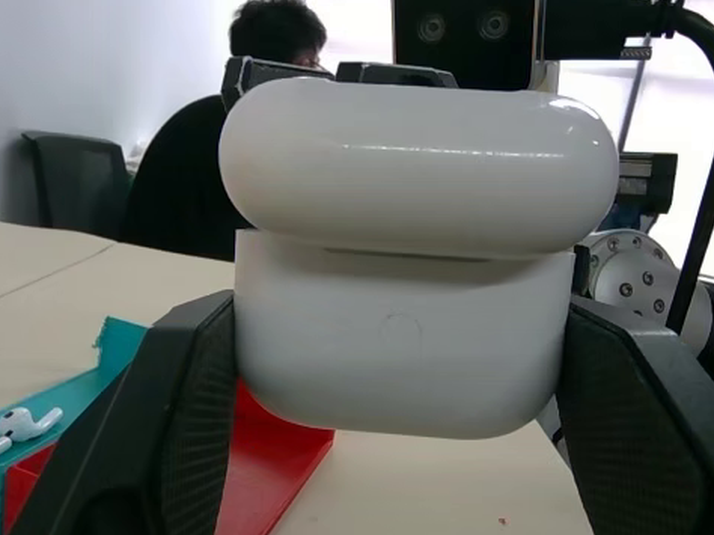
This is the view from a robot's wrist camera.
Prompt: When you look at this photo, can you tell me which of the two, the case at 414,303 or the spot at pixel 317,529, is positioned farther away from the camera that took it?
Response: spot at pixel 317,529

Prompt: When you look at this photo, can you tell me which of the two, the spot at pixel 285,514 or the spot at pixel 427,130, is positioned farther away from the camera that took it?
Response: spot at pixel 285,514

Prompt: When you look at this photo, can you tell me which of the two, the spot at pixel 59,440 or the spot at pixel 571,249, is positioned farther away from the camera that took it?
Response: spot at pixel 571,249

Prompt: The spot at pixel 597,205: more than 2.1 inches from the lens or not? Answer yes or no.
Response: Yes

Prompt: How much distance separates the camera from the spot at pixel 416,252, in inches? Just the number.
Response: 3.2

